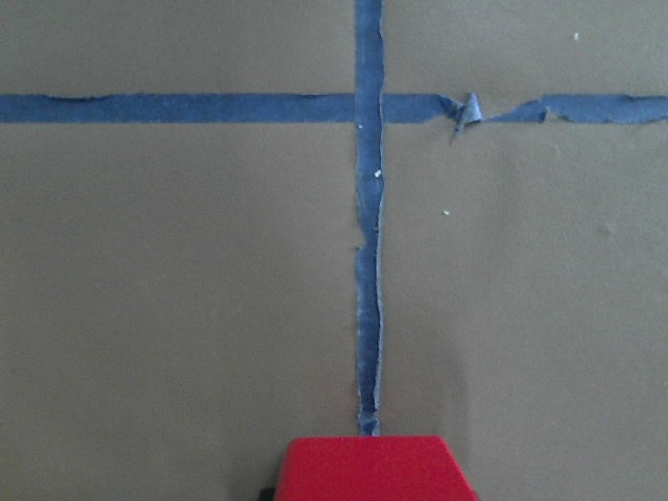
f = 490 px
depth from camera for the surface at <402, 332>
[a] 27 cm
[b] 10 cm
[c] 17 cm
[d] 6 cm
[c] 17 cm
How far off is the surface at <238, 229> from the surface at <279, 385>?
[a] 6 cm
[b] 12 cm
[a] 6 cm
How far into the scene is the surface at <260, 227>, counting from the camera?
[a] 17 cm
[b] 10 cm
[a] 17 cm
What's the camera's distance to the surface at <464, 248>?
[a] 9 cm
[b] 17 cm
[b] 17 cm
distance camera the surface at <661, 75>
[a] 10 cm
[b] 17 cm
[b] 17 cm
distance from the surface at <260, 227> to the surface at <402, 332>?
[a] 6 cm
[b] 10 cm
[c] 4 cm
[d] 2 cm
[a] 6 cm
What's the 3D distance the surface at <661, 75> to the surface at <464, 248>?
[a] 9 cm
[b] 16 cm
[a] 9 cm
